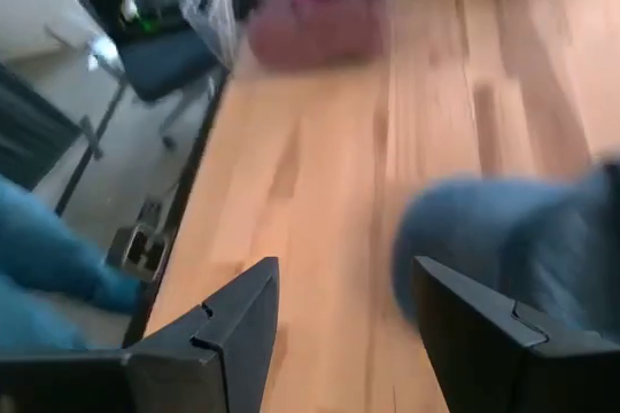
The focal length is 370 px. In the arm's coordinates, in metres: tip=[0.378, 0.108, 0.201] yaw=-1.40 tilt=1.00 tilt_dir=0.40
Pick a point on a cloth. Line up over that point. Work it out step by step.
Cloth: pixel (567, 246)
Spot straight below the gripper: (425, 381)
Gap right in the image ~ 0.104 m
Gap up in the image ~ 0.063 m
Image right, in the arm's axes = (cos(yaw), sin(yaw)) = (cos(-1.40), sin(-1.40)) = (0.170, -0.985)
Image up, in the arm's axes = (-sin(yaw), cos(yaw)) = (0.985, 0.170)
Move = gap right * image right + gap up * image up = 0.104 * (0.170, -0.985) + 0.063 * (0.985, 0.170) = (0.080, -0.092) m
Target = tip + move = (0.378, 0.108) + (0.080, -0.092) = (0.458, 0.016) m
Length of the move = sqrt(0.080**2 + (-0.092)**2) = 0.122 m
Already lined up (within 0.02 m)? 0.122 >= 0.02, so no
